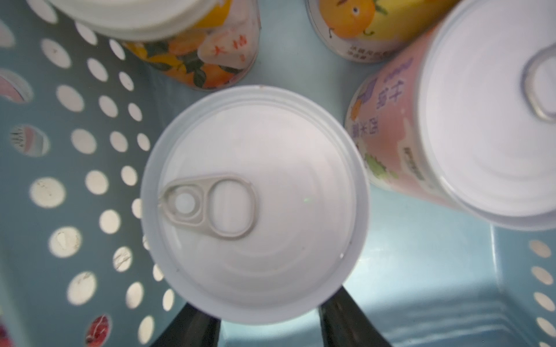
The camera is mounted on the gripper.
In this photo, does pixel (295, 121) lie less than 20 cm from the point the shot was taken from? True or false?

True.

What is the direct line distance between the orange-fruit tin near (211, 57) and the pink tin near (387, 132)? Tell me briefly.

~7.9 cm

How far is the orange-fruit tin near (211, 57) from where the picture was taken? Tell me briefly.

Estimated at 8.4 cm.

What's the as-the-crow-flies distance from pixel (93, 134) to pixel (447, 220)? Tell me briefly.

Best guess: 19.7 cm.

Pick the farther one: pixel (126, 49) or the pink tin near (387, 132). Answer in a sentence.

The more distant is pixel (126, 49).

